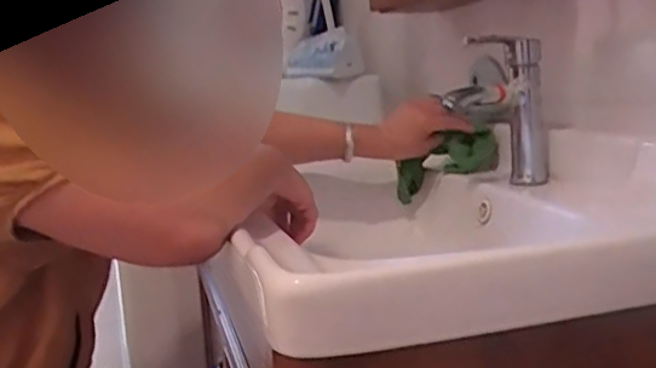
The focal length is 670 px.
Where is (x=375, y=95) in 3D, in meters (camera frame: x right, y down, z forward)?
(0.090, -0.168, 1.271)

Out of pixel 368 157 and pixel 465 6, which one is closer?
pixel 368 157

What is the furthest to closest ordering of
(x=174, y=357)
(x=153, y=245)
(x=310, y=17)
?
(x=310, y=17) > (x=174, y=357) > (x=153, y=245)

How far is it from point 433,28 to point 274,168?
0.951m

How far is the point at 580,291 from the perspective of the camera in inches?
17.07

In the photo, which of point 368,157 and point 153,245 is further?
point 368,157

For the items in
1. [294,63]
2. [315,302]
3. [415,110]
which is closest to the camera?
[315,302]

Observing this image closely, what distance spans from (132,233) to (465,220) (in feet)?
1.951

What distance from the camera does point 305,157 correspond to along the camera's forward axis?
95.4cm

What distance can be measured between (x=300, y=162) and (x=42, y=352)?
17.43 inches

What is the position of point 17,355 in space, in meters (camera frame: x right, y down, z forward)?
(-0.270, 0.149, 0.587)

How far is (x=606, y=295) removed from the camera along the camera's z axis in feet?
1.447

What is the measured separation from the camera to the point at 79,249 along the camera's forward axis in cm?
54.3

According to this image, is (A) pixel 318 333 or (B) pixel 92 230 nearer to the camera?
(A) pixel 318 333

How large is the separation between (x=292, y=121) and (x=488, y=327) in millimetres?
495

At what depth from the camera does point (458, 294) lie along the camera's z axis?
1.315ft

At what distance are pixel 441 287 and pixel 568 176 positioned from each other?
56.5 centimetres

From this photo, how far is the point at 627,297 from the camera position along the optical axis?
0.445 m

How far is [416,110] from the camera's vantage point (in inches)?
36.28

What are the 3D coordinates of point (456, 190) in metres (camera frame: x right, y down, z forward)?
(0.191, 0.010, 0.999)

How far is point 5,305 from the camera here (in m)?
0.560

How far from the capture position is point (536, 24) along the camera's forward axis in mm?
1079

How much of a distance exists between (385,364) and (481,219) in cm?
47.8
